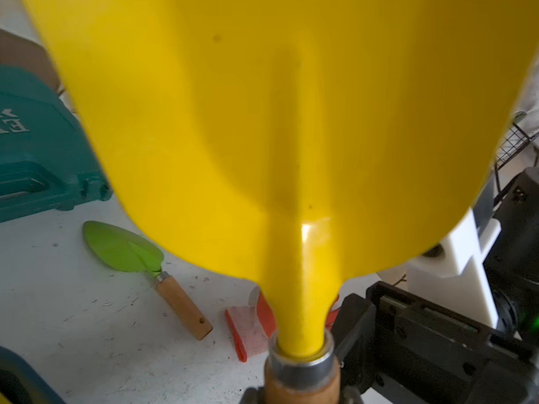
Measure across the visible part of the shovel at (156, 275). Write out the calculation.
True size ≈ 17.6 cm
Opposite edges: (89, 221), (203, 314)
Apparent size = √((203 - 89)² + (314 - 221)²) = 147 px
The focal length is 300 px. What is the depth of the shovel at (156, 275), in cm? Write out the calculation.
Depth = focal length · true size / apparent size = 300 · 17.6 / 147 = 35.9 cm
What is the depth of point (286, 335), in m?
0.075
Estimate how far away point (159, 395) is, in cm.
29.9
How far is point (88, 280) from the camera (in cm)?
32.7
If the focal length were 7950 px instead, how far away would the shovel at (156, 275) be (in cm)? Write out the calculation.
Depth = focal length · true size / apparent size = 7950 · 17.6 / 147 = 951.8 cm
